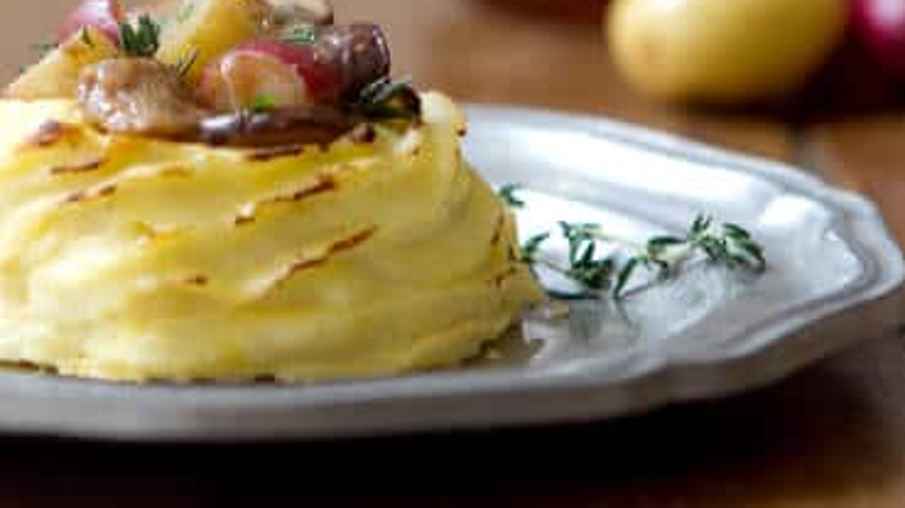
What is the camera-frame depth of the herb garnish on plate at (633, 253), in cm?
86.8
